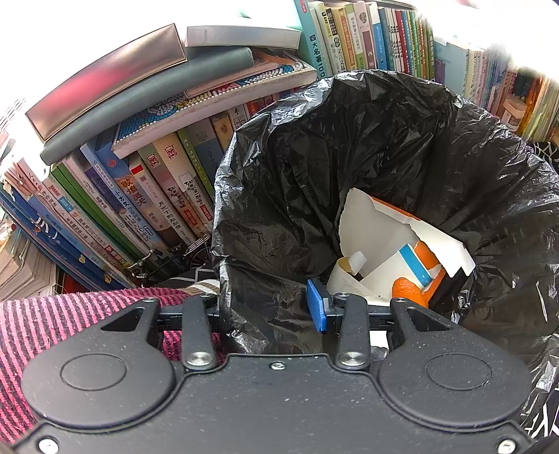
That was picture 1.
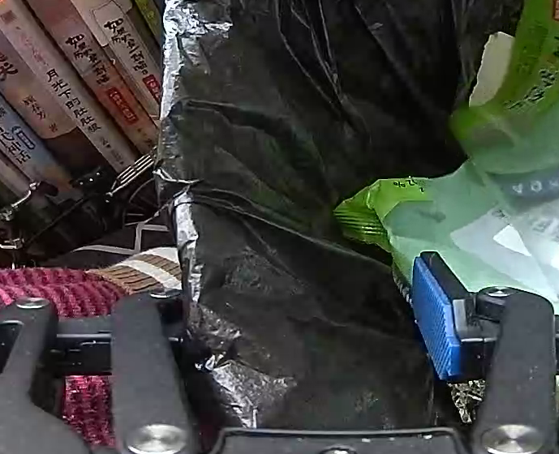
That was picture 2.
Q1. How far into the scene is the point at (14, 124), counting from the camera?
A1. 28.8 cm

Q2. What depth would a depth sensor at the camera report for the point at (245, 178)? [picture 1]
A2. 15.1 cm

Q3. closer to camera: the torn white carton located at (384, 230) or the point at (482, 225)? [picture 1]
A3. The point at (482, 225)

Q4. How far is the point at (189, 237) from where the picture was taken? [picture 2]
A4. 10.9 cm

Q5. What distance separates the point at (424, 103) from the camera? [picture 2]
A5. 25.8 cm

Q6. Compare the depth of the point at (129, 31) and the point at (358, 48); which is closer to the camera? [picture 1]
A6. The point at (358, 48)

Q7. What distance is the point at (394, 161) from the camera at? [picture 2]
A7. 24.9 cm

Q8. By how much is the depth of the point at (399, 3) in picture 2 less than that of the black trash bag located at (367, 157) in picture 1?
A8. 4.9 cm

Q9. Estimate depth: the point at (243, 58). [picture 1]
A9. 18.5 cm

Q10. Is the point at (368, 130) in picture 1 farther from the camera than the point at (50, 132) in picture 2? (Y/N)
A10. N

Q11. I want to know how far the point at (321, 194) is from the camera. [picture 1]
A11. 25.6 cm

